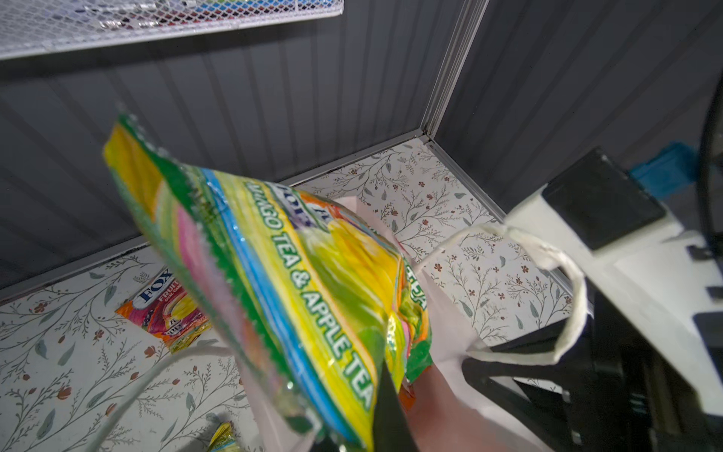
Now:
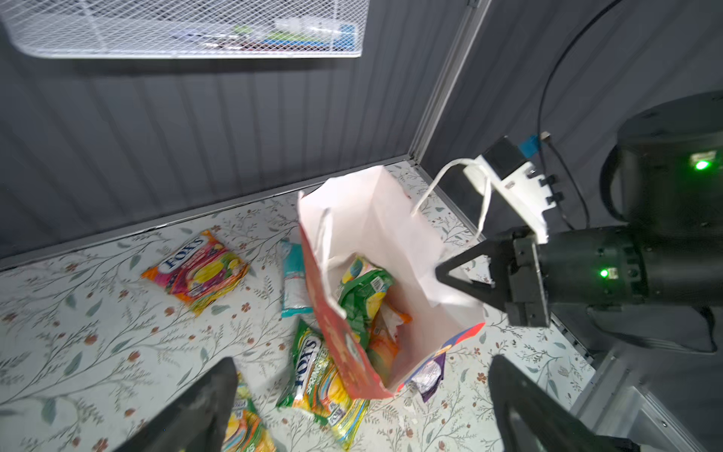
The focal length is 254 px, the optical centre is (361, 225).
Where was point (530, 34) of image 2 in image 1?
out of view
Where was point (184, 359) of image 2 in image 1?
[168, 409]
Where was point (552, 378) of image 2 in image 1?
hidden
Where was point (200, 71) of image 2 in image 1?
[135, 58]
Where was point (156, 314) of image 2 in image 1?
[135, 357]
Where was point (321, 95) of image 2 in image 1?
[304, 70]
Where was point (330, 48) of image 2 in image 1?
[295, 6]
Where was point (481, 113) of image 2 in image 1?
[511, 70]
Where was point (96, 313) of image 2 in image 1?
[69, 360]
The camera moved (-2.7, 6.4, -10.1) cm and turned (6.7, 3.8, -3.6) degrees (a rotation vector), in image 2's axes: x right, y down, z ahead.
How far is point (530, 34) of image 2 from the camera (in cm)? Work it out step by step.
Same point in image 1: out of view, so can't triangulate
Depth ~ 54.4 cm
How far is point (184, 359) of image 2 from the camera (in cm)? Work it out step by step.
Same point in image 1: (168, 409)
Lens distortion: small, but non-square pixels can throw off triangulation
Depth ~ 41.9 cm
